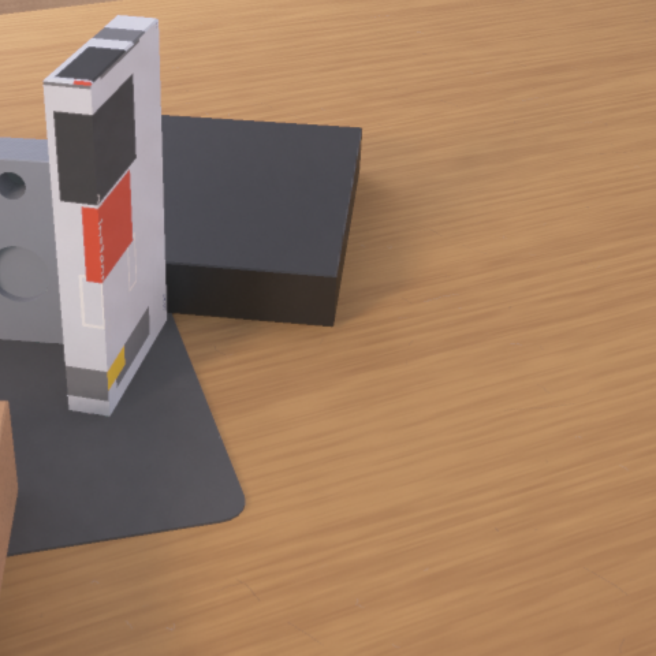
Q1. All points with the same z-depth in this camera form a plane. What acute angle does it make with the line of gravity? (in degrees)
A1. 31 deg

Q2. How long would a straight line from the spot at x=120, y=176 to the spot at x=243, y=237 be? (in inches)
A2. 4.9 in

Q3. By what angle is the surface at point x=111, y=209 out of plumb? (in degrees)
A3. 0 deg

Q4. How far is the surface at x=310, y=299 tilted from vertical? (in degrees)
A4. 0 deg

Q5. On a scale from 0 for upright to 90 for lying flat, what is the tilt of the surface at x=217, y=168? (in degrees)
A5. 90 deg

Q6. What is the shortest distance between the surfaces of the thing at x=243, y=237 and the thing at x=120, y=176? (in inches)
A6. 0.2 in

